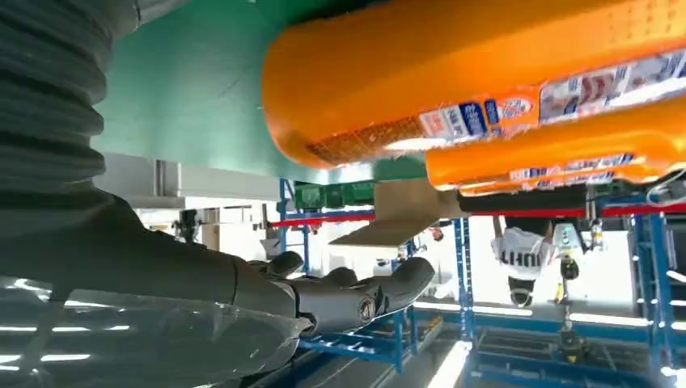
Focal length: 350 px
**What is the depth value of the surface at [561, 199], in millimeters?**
The depth is 728 mm.

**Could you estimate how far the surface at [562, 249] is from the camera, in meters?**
Depth: 3.263 m.

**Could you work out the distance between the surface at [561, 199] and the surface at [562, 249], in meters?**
I get 3.041 m.

